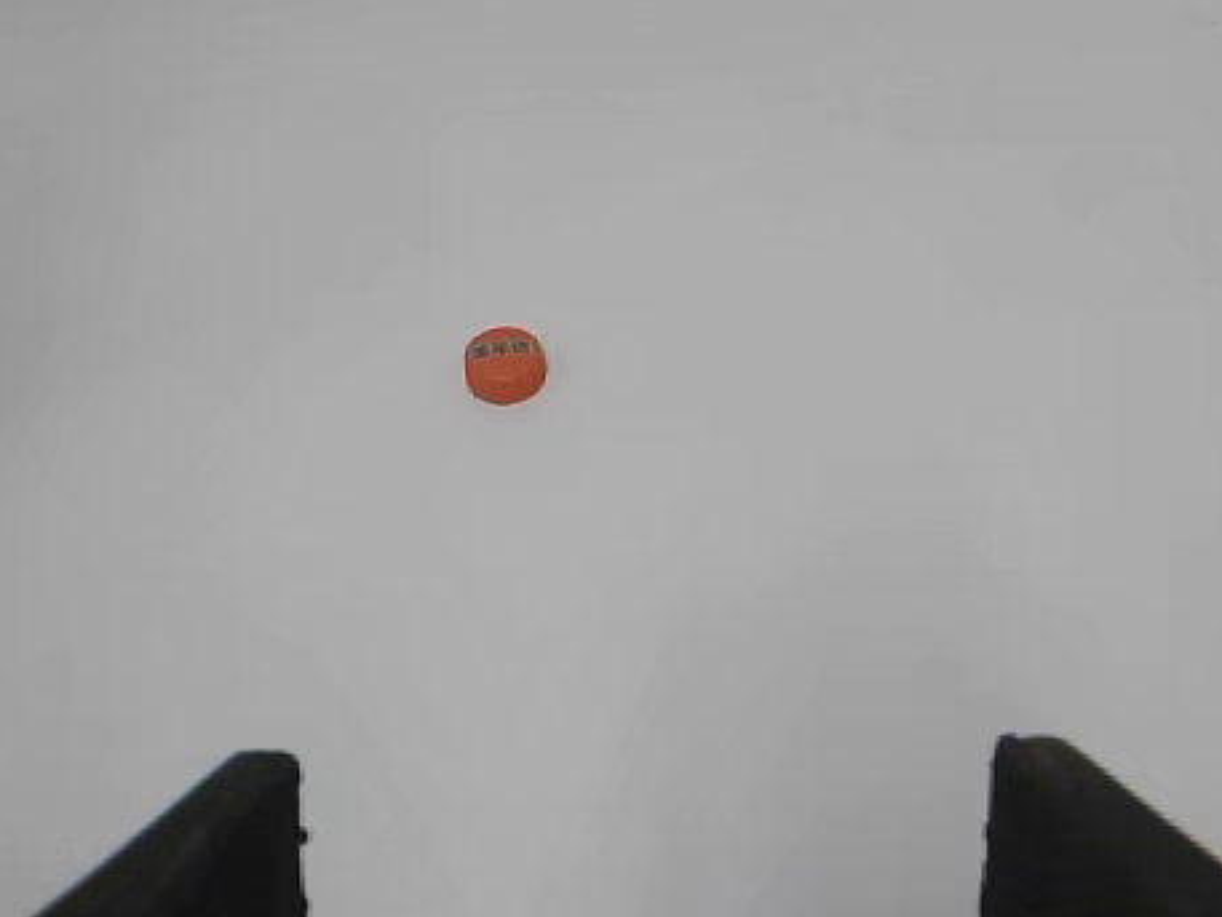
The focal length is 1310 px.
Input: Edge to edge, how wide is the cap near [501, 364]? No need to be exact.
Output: Close to 0.03 metres.
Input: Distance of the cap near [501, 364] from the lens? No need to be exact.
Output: I'd say 0.48 metres.
